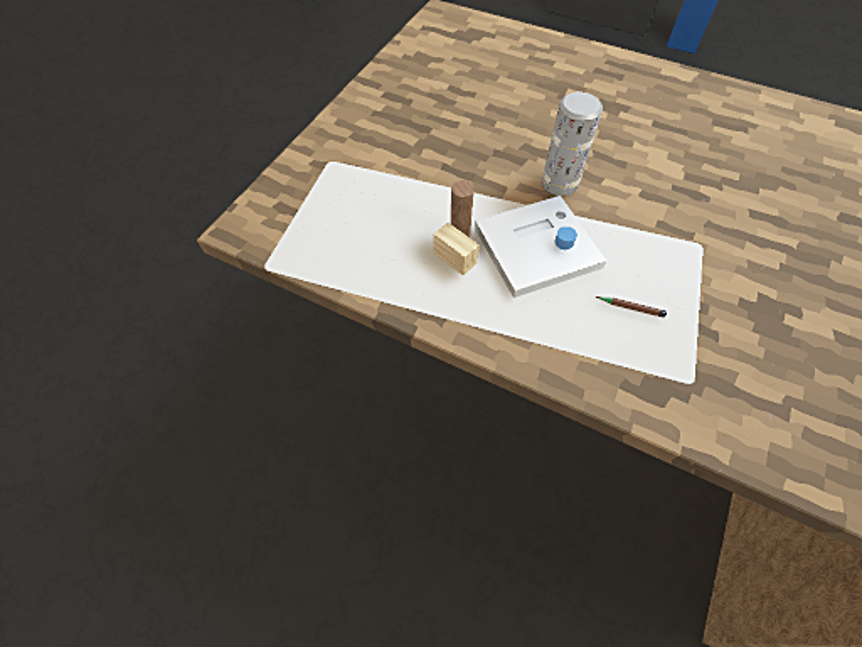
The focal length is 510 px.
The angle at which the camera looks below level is 59°.
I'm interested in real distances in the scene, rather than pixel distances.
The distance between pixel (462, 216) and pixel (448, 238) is 33 mm.
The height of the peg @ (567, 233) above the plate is 17 mm.
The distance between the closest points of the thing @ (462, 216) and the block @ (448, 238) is 8 mm.
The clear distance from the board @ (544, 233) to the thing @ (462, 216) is 9 mm.
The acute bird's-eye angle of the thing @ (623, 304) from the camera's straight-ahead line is 71°.
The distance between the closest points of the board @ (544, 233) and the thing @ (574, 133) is 11 mm.
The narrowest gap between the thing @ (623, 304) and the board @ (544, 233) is 37 mm.
